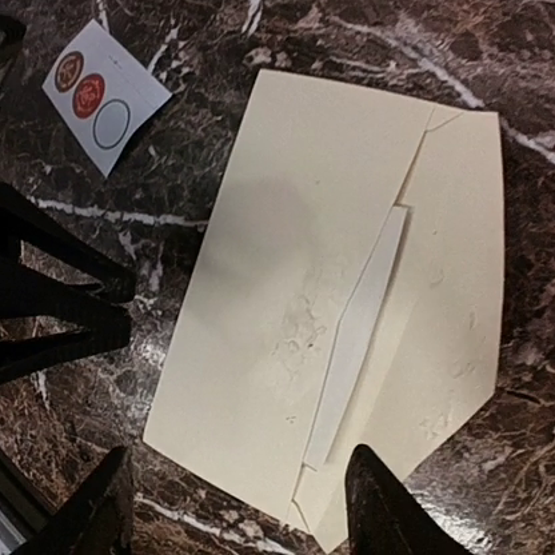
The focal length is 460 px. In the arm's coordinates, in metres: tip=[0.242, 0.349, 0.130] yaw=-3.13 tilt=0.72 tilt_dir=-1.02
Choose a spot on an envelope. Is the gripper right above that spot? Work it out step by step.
Envelope: pixel (338, 328)
Spot straight below the gripper: (344, 384)
Error right in the picture ≈ -0.003 m
Error up in the picture ≈ 0.026 m
Picture right, in the arm's axes = (cos(yaw), sin(yaw)) = (cos(-3.13), sin(-3.13)) = (-1.000, -0.012)
Picture up, in the arm's axes = (-sin(yaw), cos(yaw)) = (0.012, -1.000)
Move = error right · picture right + error up · picture up = -0.003 · (-1.000, -0.012) + 0.026 · (0.012, -1.000) = (0.003, -0.026) m
Target = tip + move = (0.242, 0.349) + (0.003, -0.026) = (0.245, 0.323) m
Distance to move = √(0.003² + (-0.026)²) = 0.026 m
Lined up (within 0.02 m)? 0.026 ≥ 0.02, so no
